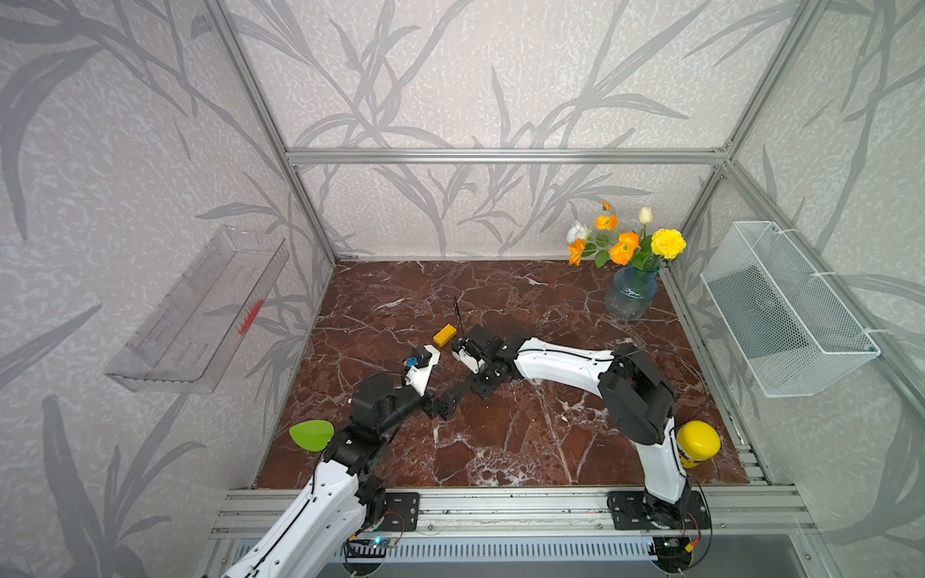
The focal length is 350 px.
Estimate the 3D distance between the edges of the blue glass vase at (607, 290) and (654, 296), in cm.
12.7
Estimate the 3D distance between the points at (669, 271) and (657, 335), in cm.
31.8
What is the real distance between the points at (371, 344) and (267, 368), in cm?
26.3
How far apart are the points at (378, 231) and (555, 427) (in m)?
0.81
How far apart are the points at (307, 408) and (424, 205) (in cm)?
65.4
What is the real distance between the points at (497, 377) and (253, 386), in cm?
62.2
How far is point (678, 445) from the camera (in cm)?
77.0
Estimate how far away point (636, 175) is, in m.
1.04
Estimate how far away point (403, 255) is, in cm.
126.7
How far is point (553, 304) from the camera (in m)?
1.11
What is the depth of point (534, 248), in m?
1.25
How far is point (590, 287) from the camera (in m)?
1.16
